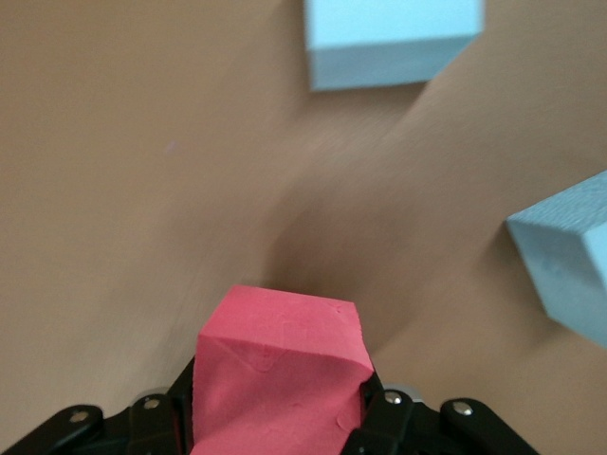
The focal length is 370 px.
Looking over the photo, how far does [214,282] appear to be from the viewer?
20.4cm

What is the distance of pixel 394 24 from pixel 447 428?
130 mm

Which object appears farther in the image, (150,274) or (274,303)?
(150,274)

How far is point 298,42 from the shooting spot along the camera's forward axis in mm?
186

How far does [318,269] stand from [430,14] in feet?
0.416

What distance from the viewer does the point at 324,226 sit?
19.7cm

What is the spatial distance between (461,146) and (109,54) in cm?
19.1

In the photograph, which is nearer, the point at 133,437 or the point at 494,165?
the point at 133,437

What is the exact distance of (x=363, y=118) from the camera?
190 millimetres

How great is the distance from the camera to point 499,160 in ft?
0.623

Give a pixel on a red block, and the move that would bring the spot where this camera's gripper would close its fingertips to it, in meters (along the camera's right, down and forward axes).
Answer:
(280, 380), offset (0.002, -0.009, -0.042)

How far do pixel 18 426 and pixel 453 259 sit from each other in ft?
0.899

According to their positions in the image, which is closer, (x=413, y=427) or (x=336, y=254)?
(x=413, y=427)

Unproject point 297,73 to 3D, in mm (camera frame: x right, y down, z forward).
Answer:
(-4, -80, 188)

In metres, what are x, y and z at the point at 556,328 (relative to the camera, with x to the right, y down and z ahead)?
(0.137, 0.054, 0.198)

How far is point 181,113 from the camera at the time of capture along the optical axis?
193 millimetres

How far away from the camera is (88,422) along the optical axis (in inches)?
4.02

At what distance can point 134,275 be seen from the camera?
205mm
